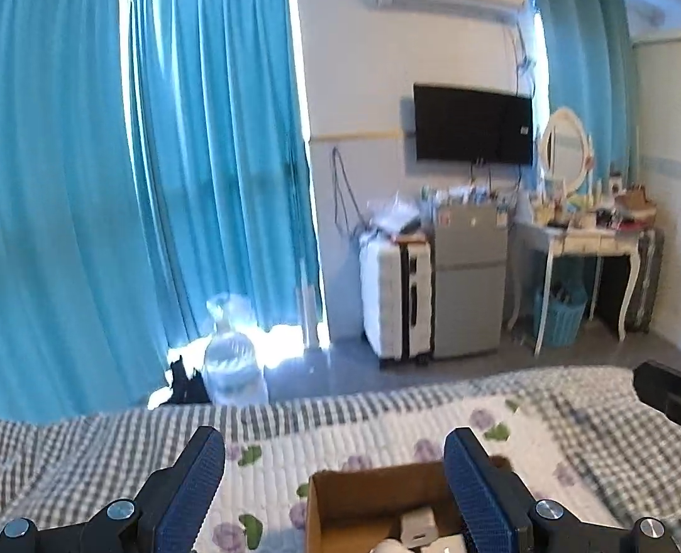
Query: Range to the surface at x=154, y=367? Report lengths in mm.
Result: ~1754mm
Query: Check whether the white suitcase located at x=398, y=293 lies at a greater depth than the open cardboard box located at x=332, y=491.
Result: yes
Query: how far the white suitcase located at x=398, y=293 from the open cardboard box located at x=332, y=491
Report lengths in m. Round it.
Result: ~1.46m
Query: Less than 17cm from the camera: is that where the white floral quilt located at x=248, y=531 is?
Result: no
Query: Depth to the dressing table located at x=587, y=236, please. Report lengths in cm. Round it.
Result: ~173cm
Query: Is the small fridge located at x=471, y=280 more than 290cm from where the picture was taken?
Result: no
